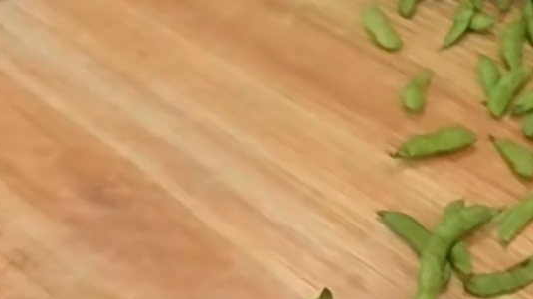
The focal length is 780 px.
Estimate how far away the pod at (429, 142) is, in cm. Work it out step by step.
Endpoints: (392, 153), (475, 135)
Physical span ≈ 4.6 cm
Span in the image = √((475 − 392)² + (153 − 135)²) = 85 px
Distance from the camera = focal length × physical span / span in the image = 780 × 4.6 / 85 = 42.2 cm
